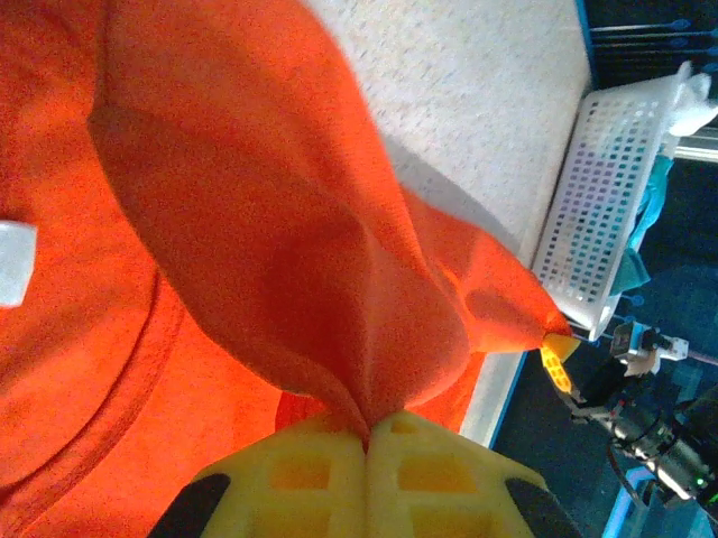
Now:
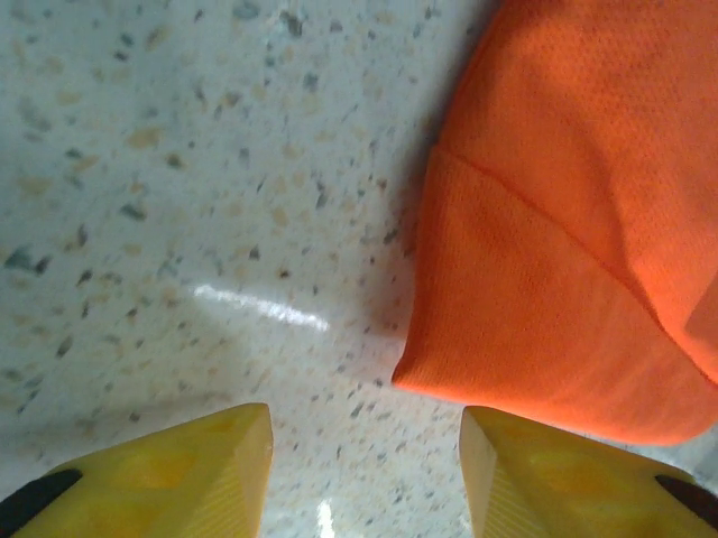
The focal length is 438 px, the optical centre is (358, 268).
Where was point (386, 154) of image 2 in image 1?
out of view
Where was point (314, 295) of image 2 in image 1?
out of view
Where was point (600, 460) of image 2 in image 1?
on the gripper
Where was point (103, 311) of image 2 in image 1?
out of view
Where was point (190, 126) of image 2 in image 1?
out of view
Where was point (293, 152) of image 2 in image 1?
out of view
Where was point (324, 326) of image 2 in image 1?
out of view
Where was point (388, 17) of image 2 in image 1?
out of view
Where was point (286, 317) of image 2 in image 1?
out of view
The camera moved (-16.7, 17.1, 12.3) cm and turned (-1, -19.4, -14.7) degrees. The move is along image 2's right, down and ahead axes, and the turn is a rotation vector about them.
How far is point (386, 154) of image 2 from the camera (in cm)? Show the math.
Match in image 1: out of view, so can't triangulate
Depth ≈ 9.0 cm
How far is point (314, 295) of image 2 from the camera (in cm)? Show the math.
Match in image 1: out of view, so can't triangulate
Depth ≈ 9.8 cm
